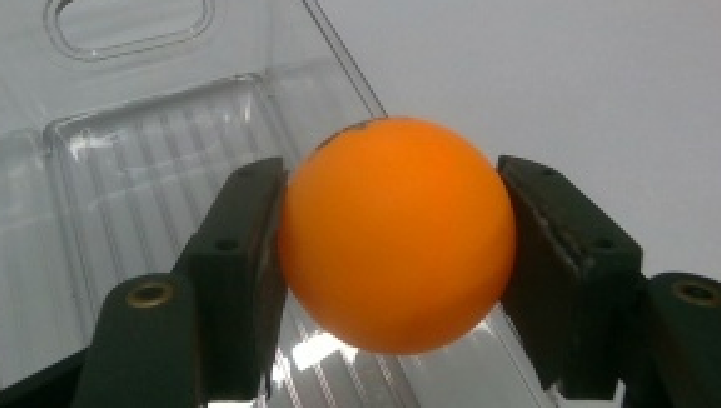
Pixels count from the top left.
**Question:** Distance of the surface at (316, 234) from the lens? Roughly is fine. Don't use digits.
**Answer:** seven centimetres

**Question:** Depth estimate for the orange ball seen at (396, 236), please. Roughly is fine. Don't use digits. It may not be in the frame, in which case answer N/A.
**Answer:** seven centimetres

**Question:** Please give distance of the surface at (148, 96) from the surface at (542, 43). Roughly is fine. Don't use digits.
**Answer:** nineteen centimetres

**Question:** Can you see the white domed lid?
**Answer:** no

